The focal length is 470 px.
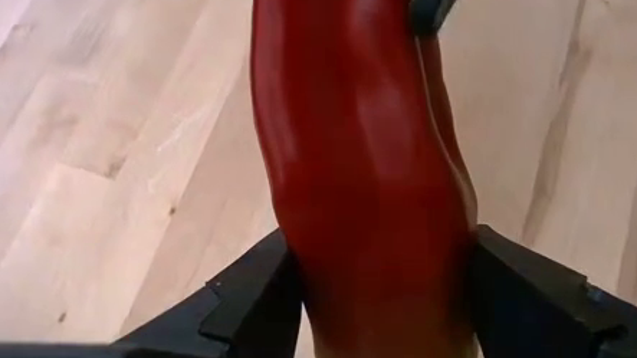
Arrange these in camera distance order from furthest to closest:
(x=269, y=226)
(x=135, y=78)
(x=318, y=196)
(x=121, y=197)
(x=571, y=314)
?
(x=135, y=78), (x=121, y=197), (x=269, y=226), (x=318, y=196), (x=571, y=314)

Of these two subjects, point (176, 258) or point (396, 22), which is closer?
point (396, 22)

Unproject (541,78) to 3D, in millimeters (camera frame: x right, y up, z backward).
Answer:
(127, 57, -258)

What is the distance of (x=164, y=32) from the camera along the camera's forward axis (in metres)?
0.32

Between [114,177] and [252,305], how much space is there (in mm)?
252

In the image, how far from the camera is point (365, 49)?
0.258 ft

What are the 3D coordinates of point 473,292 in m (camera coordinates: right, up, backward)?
(0.031, -0.023, -0.093)

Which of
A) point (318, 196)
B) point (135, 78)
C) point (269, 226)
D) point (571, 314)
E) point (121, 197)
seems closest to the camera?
point (571, 314)

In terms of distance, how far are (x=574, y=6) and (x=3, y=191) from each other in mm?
374

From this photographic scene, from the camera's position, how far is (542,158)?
0.800 feet

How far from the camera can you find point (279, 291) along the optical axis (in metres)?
0.08

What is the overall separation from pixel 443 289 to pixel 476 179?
170 mm

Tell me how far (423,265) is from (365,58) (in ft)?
0.13

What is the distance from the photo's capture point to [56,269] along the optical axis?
0.916 ft

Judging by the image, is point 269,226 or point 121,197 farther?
point 121,197

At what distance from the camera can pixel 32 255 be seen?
0.938ft

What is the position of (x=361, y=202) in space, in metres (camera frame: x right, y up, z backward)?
(0.008, -0.004, -0.085)

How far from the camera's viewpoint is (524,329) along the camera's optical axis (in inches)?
2.89

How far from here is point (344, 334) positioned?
93 millimetres

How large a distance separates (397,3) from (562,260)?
0.643 ft

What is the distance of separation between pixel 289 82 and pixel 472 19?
235mm

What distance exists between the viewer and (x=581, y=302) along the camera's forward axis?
0.217 feet

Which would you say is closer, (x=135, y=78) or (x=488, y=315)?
(x=488, y=315)
